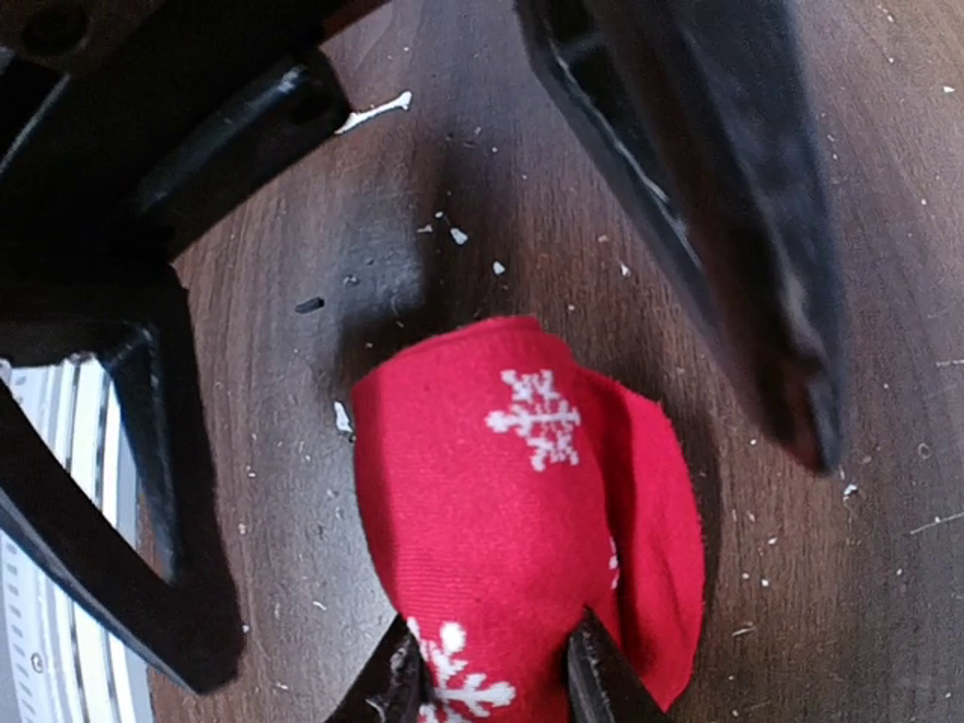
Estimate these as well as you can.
Robot, is the red sock at pixel (503, 458) under 2cm from your finger tips? Write 1 for yes and 0 for no. -> 0
